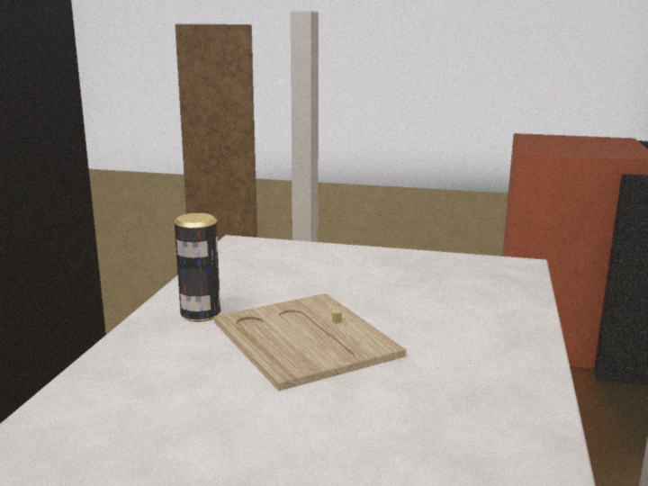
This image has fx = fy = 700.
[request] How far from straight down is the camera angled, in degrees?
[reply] 72
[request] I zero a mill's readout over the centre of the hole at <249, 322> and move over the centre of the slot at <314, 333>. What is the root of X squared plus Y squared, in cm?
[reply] 8.9
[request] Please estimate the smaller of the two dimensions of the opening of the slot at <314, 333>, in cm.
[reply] 3.3
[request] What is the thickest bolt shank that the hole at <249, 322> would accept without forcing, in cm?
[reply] 3.4
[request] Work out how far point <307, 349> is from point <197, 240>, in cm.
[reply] 19.5
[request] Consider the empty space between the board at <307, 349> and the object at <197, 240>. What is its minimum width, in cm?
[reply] 0.7
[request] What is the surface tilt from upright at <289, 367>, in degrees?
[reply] 90
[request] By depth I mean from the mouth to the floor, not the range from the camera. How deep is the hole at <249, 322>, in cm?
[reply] 0.4
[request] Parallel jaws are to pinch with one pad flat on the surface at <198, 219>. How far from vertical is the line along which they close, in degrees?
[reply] 1
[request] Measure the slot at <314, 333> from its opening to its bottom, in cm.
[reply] 0.3
